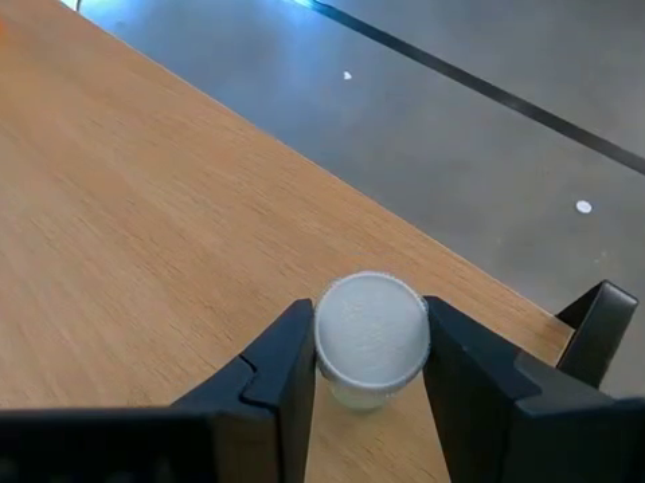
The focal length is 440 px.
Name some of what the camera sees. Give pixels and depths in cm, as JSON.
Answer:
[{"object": "white-capped bottle", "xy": [372, 333], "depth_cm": 9.4}]

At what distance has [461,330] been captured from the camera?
85 millimetres

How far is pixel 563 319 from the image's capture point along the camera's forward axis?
6.30 inches

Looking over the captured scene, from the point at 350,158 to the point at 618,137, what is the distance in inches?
36.93

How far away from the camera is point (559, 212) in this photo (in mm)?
1300

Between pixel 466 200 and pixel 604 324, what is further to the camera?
pixel 466 200

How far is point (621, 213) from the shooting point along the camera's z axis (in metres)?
1.30

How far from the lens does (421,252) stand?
17.5 centimetres

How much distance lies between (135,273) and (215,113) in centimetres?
8.7

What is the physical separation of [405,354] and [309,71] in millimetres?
1626

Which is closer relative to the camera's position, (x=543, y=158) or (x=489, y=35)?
(x=543, y=158)

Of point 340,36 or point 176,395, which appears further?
point 340,36

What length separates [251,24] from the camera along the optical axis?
5.610ft

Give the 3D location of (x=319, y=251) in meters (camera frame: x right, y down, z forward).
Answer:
(-0.001, 0.004, 0.174)

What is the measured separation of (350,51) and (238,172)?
1.62 m

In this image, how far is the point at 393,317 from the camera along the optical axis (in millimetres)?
95

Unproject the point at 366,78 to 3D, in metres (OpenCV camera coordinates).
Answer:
(0.158, -0.592, 1.577)

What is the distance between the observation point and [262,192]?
0.617 feet
